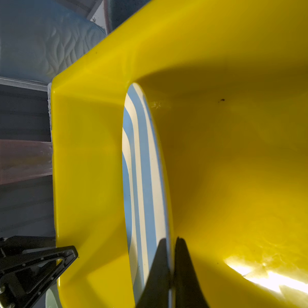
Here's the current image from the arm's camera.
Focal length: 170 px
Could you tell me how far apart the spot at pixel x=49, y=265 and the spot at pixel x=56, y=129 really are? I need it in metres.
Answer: about 0.150m
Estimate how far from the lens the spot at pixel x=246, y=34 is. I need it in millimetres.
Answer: about 66mm
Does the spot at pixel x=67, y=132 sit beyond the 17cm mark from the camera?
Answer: yes
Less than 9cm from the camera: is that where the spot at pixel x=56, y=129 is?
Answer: no
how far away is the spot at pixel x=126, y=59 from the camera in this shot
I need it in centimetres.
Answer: about 10.6cm
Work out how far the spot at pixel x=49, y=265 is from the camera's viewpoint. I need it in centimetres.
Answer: about 22.2cm
